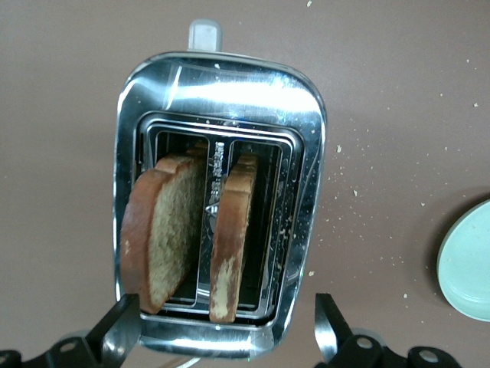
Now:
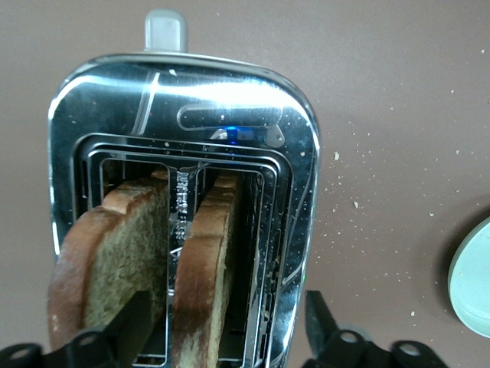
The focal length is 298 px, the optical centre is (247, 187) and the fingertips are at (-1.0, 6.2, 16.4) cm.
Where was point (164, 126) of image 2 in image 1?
[208, 106]
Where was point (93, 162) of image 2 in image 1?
[151, 133]
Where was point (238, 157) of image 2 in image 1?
[262, 133]
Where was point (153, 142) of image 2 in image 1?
[197, 119]
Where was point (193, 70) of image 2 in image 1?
[232, 65]
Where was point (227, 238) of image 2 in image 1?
[251, 198]
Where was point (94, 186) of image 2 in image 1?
[149, 153]
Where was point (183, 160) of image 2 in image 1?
[219, 135]
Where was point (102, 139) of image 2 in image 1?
[159, 116]
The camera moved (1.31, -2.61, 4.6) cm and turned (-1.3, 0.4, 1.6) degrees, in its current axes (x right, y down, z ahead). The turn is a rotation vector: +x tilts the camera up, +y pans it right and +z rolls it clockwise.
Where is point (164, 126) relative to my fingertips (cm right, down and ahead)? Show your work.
Same point in image 1: (208, 106)
Lens distortion: small
Without the rotation = (208, 106) rotated by (1.3, -0.4, -1.6) degrees = (203, 100)
Shift in x = 203 - 164 = 39 px
Pixels from centre = 203 - 247 = -44 px
Depth = (focal length · move right - pixels from centre · move ahead) / shift = (298 · 1.31 - (-44) · 4.6) / 39 = (390.38 - (-202.4)) / 39 = 592.78 / 39 = 15.2 cm
Right of the camera = (x - centre x) · depth / focal length = (164 - 247) · 15.2 / 298 = -4.2 cm
Down from the camera = (y - centre y) · depth / focal length = (126 - 187) · 15.2 / 298 = -3.1 cm
From the fingertips = (right, down, depth) - fingertips = (-4.2, -3.1, 15.2) - (-1.0, 6.2, 16.4) = (-3.2, -9.3, -1.2) cm
Would closing now pinch that exact spot? no
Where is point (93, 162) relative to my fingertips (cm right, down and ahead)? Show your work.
Same point in image 1: (151, 133)
Lens distortion: small
Without the rotation = (151, 133) rotated by (1.3, -0.4, -1.6) degrees = (147, 129)
Shift in x = 147 - 93 = 54 px
Pixels from centre = 147 - 247 = -100 px
Depth = (focal length · move right - pixels from centre · move ahead) / shift = (298 · 1.31 - (-100) · 4.6) / 54 = (390.38 - (-460)) / 54 = 850.38 / 54 = 15.7 cm
Right of the camera = (x - centre x) · depth / focal length = (93 - 247) · 15.7 / 298 = -8.1 cm
Down from the camera = (y - centre y) · depth / focal length = (162 - 187) · 15.7 / 298 = -1.3 cm
From the fingertips = (right, down, depth) - fingertips = (-8.1, -1.3, 15.7) - (-1.0, 6.2, 16.4) = (-7.1, -7.5, -0.7) cm
Would closing now pinch that exact spot? no
